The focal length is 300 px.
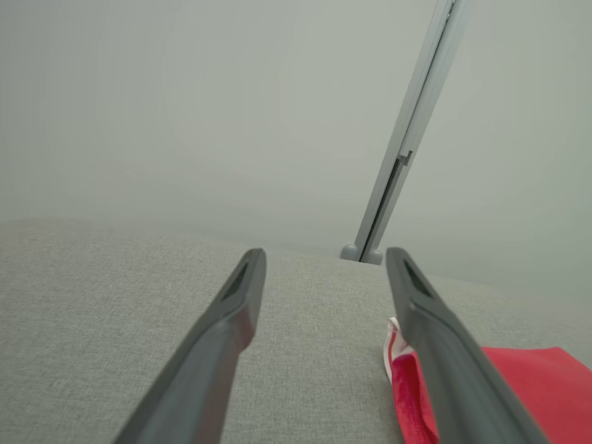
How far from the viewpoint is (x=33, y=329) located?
0.774 ft

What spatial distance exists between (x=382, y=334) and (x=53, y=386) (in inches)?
10.07

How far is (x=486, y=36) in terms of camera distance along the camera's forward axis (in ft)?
1.881

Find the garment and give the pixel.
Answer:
(531, 389)

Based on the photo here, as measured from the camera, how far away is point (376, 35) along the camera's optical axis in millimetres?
580

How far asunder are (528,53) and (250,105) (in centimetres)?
59.4

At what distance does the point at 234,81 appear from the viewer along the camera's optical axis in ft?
2.022

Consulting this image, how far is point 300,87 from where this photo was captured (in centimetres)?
61.9

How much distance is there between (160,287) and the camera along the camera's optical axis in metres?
0.302

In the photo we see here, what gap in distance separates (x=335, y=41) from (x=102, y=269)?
54.8 cm

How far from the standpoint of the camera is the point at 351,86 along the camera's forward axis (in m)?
0.616

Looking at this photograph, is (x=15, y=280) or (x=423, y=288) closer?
(x=423, y=288)

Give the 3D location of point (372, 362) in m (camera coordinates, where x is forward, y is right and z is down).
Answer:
(0.251, 0.067, 0.123)

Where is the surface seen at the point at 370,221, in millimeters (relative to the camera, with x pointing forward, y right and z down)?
(734, 185, -2)

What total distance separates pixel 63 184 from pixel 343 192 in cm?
60.7

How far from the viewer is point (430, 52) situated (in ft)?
1.934

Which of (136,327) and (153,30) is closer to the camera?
(136,327)

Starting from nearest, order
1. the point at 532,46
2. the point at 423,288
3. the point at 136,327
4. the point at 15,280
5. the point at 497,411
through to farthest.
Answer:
the point at 497,411
the point at 423,288
the point at 136,327
the point at 15,280
the point at 532,46
